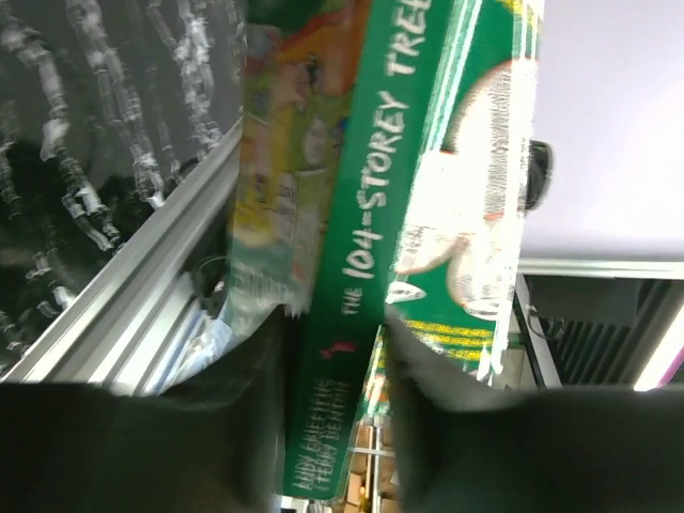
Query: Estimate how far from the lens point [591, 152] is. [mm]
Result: roughly 654 mm
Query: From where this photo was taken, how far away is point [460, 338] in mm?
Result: roughly 182 mm
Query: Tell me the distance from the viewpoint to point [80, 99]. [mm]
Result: roughly 224 mm
